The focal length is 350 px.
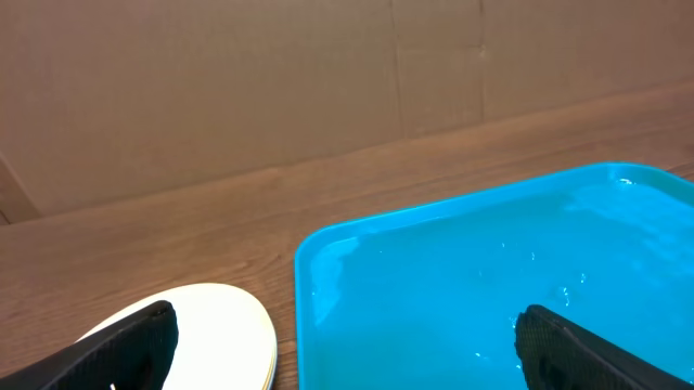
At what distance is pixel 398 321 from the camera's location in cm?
28.9

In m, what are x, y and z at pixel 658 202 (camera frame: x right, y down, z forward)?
(0.316, 0.006, 0.356)

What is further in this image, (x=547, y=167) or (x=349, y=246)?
(x=547, y=167)

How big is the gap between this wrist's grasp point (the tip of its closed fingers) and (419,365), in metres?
0.188

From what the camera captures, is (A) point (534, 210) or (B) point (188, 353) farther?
(A) point (534, 210)

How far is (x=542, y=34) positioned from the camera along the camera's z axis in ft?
1.895

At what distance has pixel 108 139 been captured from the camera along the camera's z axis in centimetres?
56.4

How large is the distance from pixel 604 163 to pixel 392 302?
0.316 metres

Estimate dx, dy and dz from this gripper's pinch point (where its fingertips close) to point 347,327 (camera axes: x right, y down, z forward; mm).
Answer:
(-1, 76, 197)

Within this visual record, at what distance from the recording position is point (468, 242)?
35.6cm

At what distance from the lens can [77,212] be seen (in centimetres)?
58.8

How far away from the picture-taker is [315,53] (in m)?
0.546

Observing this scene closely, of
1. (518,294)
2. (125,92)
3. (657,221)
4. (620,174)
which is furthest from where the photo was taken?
(125,92)

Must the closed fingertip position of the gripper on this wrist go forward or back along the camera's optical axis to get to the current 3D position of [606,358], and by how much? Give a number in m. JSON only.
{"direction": "back", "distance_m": 0.029}

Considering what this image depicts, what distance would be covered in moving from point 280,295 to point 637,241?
33.3 centimetres

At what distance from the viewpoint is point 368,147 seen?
61.0 centimetres

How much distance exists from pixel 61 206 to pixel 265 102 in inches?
15.86

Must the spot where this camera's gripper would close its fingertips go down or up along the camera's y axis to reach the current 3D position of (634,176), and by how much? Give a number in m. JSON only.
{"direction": "up", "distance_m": 0.057}

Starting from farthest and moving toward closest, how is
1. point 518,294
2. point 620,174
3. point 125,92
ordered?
point 125,92 > point 620,174 > point 518,294

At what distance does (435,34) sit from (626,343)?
481mm

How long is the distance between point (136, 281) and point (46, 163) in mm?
338

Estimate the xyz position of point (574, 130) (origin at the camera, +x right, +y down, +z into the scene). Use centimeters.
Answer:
(33.9, -9.9, 52.8)

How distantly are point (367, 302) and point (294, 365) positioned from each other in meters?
0.080

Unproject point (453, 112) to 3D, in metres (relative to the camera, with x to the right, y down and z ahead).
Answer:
(0.183, -0.148, 0.619)

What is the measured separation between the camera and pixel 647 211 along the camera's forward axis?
13.63 inches

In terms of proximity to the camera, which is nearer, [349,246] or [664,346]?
[664,346]

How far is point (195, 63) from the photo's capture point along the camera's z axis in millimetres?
529
